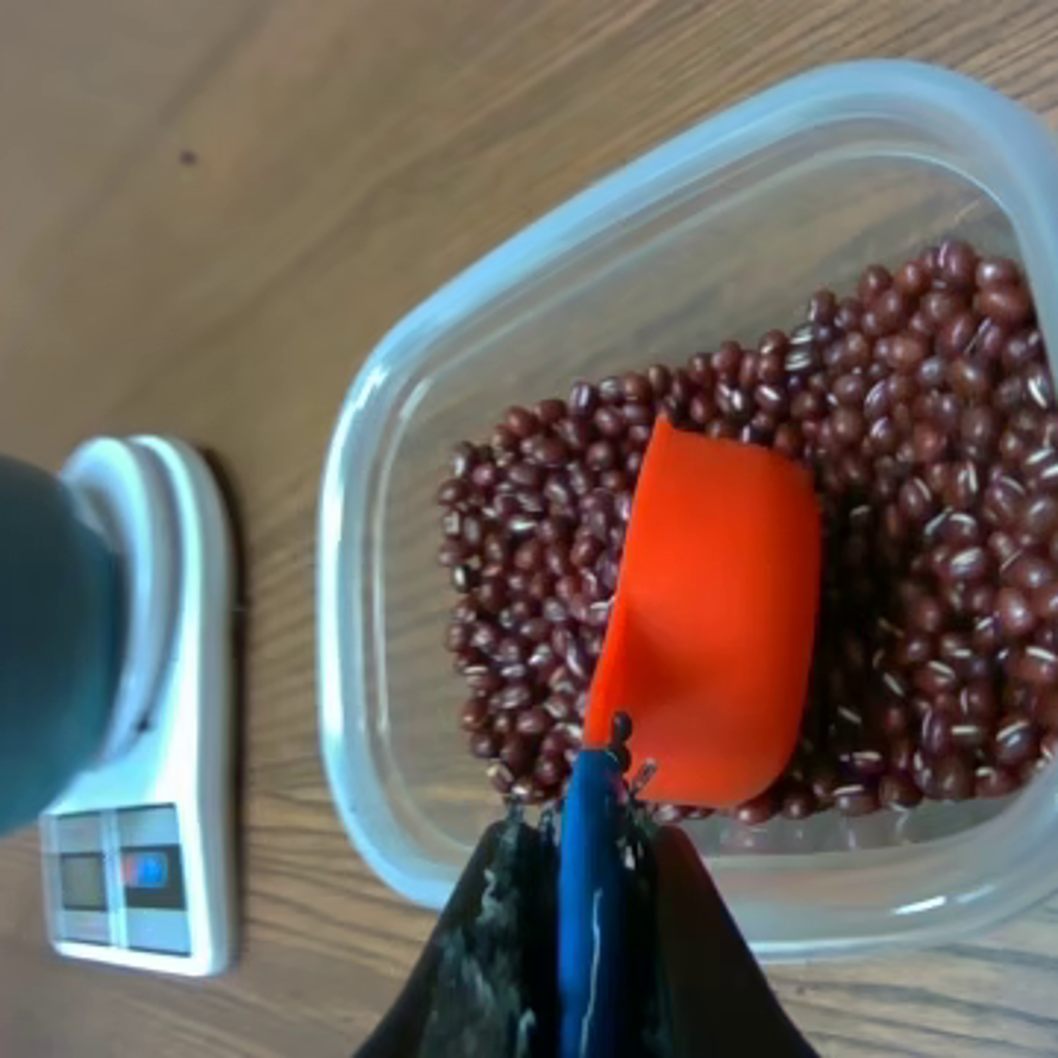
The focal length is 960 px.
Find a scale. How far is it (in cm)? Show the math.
Location: (139, 824)
Edges: (135, 439), (140, 968)
Size in pixels = √((140 - 135)² + (968 - 439)²) = 529 px
Physical size ≈ 21.1 cm
Distance = focal length × physical size / size in pixels = 960 × 21.1 / 529 = 38.3 cm
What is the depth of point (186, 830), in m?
0.35
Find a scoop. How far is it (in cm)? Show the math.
Location: (706, 648)
Edges: (616, 601), (811, 644)
Size in pixels = √((811 - 616)² + (644 - 601)²) = 200 px
Physical size ≈ 3.1 cm
Distance = focal length × physical size / size in pixels = 960 × 3.1 / 200 = 14.9 cm
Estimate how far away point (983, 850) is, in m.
0.11
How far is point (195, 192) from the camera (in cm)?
48.4
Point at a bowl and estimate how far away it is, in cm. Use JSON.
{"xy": [877, 157], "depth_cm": 13.4}
